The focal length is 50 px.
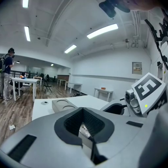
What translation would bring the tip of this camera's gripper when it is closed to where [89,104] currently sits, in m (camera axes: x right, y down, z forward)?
(0.063, 0.170, 0.413)

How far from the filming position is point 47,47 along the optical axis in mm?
2913

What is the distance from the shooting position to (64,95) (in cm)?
268.9

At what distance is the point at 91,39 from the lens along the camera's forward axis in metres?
2.153

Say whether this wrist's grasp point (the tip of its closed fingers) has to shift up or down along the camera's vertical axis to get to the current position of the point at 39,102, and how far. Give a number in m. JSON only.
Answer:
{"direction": "down", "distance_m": 0.105}

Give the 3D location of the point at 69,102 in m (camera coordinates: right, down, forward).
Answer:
(-0.105, 0.132, 0.339)

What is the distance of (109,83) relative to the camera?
2511 mm

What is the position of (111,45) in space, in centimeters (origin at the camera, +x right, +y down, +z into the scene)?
(133.7, -189.3, 189.1)

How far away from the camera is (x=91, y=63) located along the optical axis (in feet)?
10.825

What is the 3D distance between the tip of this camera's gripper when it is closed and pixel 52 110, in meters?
0.316

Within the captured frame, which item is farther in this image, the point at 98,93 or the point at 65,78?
the point at 65,78

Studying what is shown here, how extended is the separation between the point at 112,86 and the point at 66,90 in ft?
10.426

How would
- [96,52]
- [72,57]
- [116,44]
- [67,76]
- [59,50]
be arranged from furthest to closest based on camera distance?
[67,76] → [72,57] → [59,50] → [96,52] → [116,44]

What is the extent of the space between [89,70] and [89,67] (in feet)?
0.977

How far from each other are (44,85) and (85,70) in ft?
9.503

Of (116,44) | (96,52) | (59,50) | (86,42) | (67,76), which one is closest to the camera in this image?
(116,44)

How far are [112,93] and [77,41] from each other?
360.2 centimetres

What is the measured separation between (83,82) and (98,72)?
1445 millimetres

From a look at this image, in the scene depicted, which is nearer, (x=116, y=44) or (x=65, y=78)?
(x=116, y=44)

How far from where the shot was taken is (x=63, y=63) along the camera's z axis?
13.643 feet

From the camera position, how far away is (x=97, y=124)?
0.211ft

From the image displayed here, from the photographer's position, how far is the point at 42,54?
9.247 feet

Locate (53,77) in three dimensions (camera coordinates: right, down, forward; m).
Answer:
(-3.752, -0.775, 5.393)

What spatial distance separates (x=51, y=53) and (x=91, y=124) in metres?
4.922

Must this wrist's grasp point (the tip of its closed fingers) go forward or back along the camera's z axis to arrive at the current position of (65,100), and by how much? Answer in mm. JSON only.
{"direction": "forward", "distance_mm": 240}

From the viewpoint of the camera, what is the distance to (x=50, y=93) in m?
2.366
